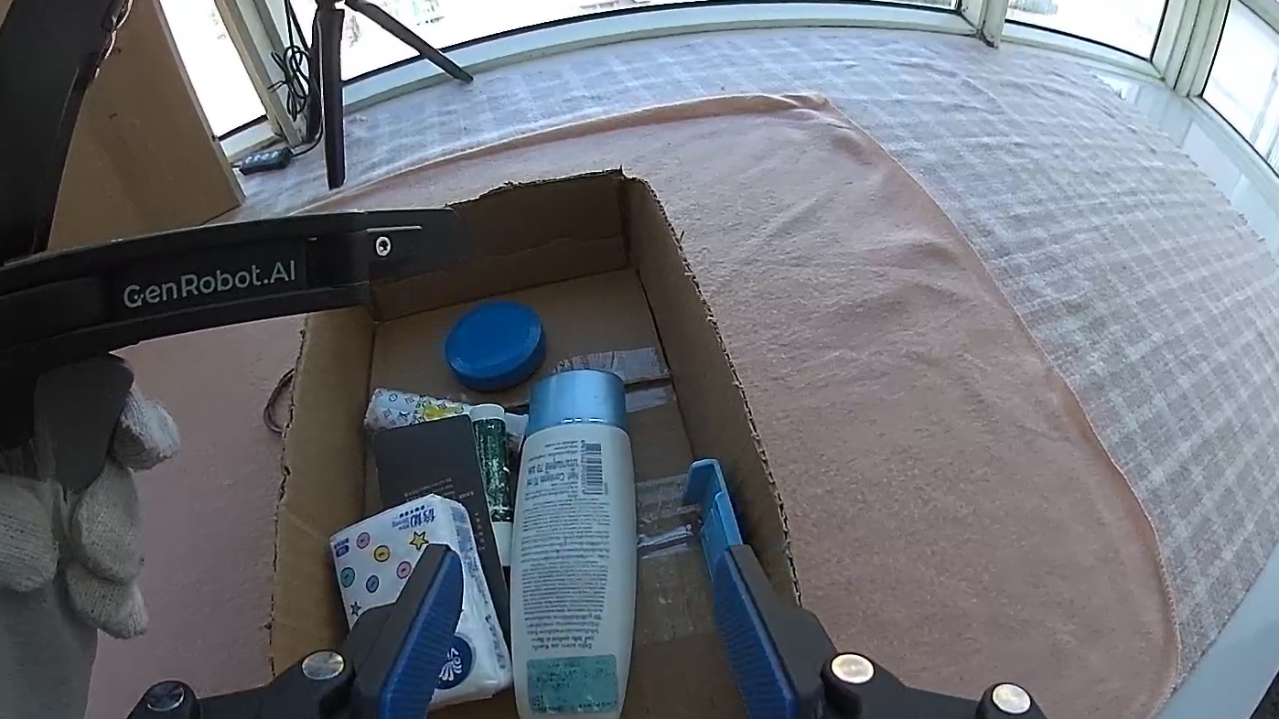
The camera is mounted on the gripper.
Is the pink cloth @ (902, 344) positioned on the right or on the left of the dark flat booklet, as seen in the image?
right
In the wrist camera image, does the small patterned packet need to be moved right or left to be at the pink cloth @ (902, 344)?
right
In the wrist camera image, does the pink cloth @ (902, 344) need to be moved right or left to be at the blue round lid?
left
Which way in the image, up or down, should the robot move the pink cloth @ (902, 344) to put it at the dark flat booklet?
down
